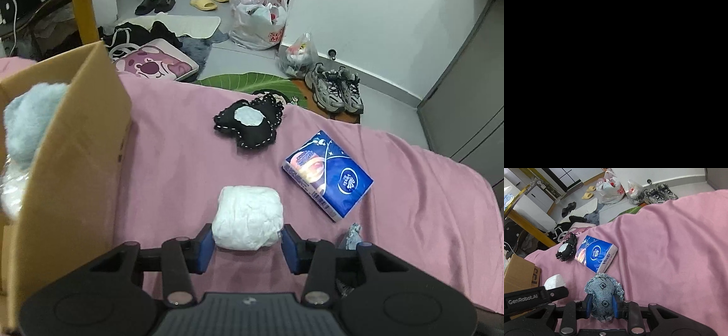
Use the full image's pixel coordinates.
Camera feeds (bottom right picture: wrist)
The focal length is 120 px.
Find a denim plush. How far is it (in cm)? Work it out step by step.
Location: (603, 294)
Opposite edges: (592, 316), (612, 277)
Size in the image = √((612 - 592)² + (316 - 277)²) = 44 px
Physical size ≈ 5.1 cm
Depth = focal length · physical size / size in the image = 120 · 5.1 / 44 = 13.9 cm
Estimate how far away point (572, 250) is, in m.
0.256
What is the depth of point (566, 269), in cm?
25.7
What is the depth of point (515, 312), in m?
0.091
